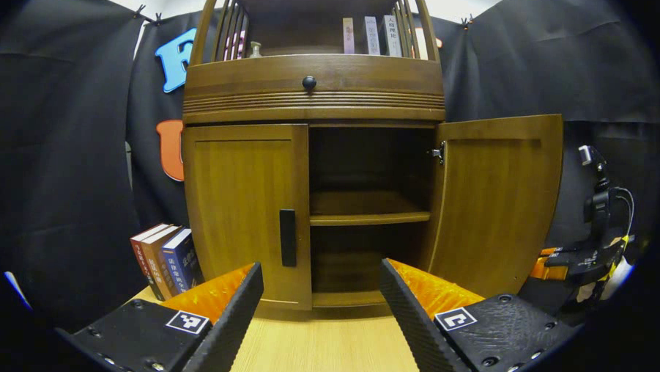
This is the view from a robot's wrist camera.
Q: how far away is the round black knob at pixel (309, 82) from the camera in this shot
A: About 14.8in.
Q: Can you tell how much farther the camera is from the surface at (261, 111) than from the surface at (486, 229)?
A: About 3.6in.
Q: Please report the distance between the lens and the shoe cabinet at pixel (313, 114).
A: About 16.0in.
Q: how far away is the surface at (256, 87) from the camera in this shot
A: About 15.4in.
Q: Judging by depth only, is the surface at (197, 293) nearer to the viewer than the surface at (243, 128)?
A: Yep.
